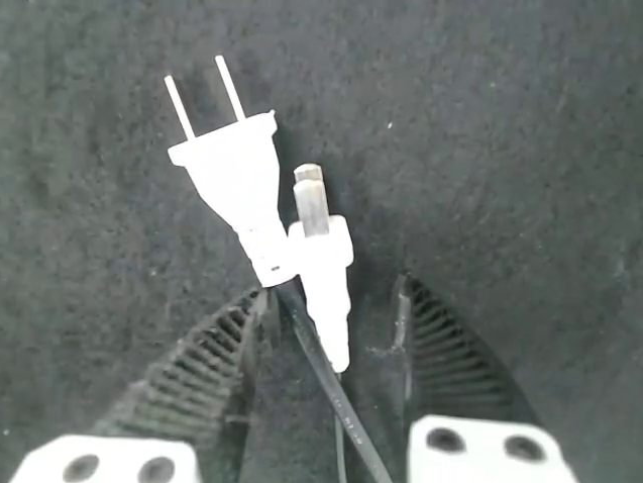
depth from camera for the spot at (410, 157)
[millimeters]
120 mm
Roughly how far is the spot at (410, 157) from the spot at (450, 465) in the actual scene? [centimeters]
7.4 cm
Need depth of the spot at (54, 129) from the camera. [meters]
0.115 m
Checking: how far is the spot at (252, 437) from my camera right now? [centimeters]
14.3 cm
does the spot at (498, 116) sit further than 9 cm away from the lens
yes
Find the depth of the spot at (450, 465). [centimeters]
7.3 cm
